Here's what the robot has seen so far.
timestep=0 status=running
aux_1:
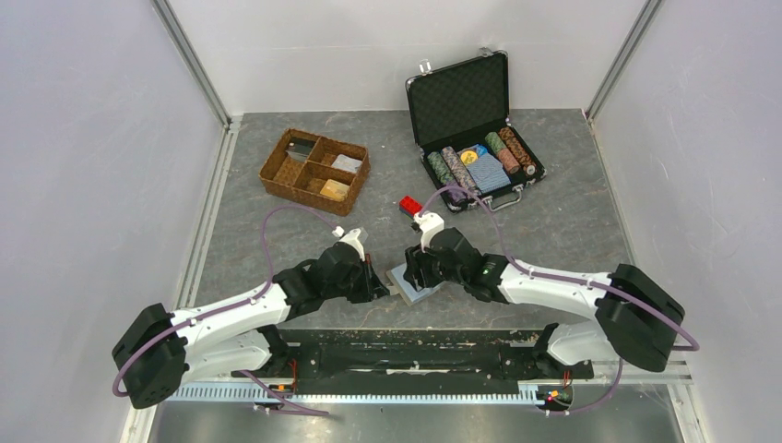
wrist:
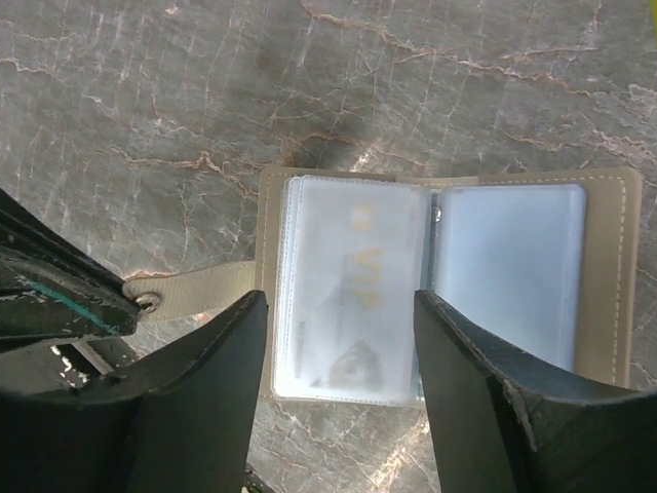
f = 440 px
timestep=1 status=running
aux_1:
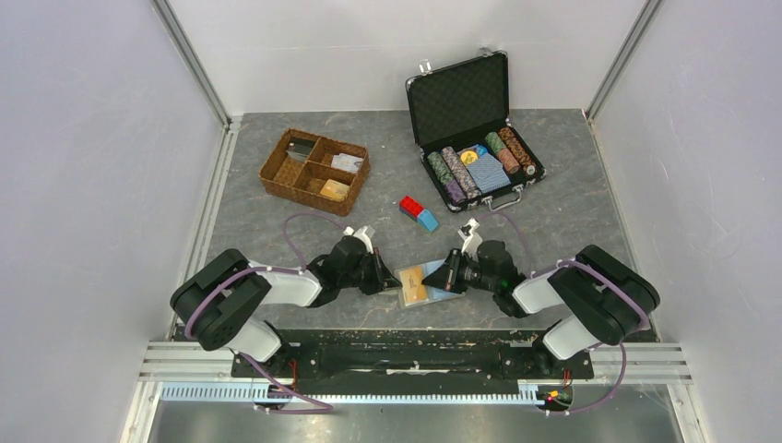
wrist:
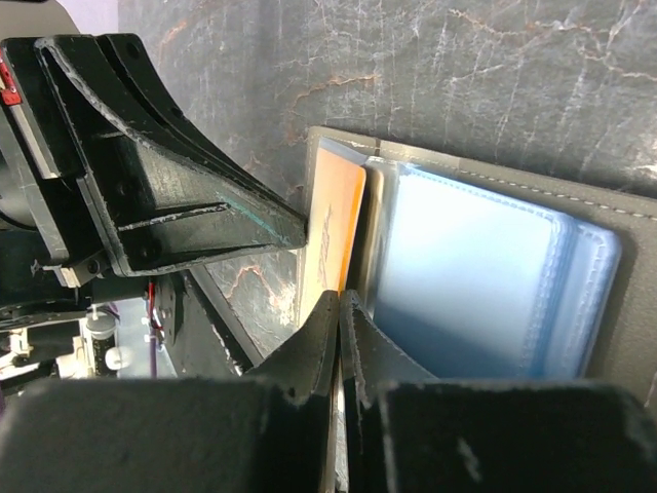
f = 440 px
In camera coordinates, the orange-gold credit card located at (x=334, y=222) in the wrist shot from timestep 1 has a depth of 0.170 m.
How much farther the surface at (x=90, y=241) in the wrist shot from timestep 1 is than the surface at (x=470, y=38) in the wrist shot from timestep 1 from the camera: 0.073 m.
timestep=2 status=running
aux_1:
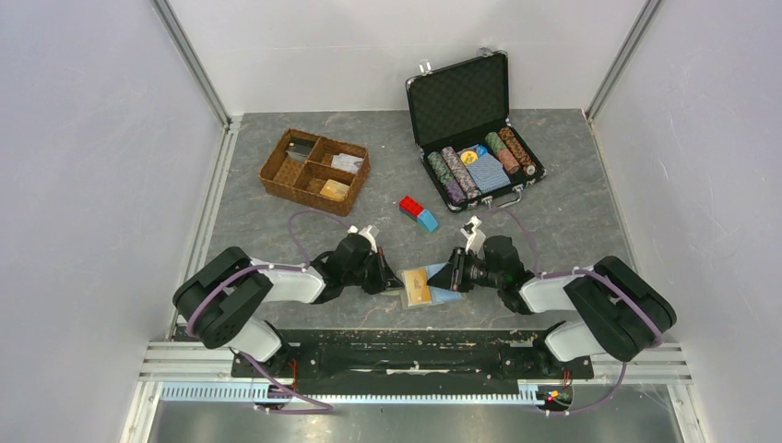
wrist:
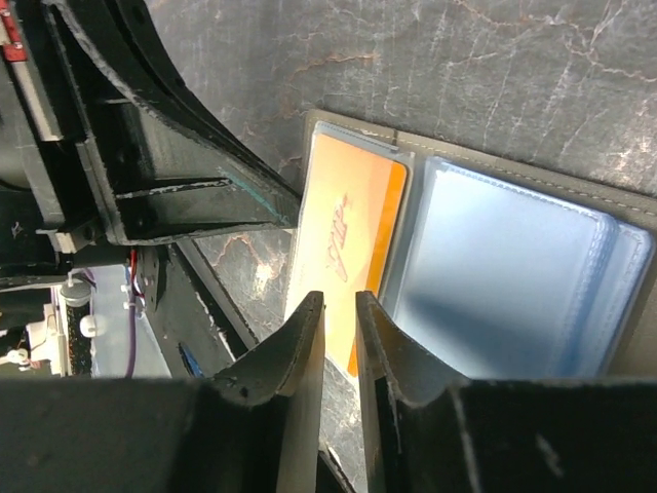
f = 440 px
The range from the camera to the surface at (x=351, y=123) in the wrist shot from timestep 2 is 0.177 m.
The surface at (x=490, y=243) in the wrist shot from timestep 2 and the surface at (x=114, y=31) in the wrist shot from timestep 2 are 0.164 m apart.
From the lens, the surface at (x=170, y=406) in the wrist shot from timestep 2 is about 0.033 m away.
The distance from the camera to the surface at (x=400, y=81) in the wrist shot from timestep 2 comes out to 0.157 m.
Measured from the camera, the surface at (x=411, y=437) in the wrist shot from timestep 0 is 0.203 m away.
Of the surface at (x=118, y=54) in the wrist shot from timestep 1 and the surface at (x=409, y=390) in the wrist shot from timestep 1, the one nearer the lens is the surface at (x=409, y=390) in the wrist shot from timestep 1.
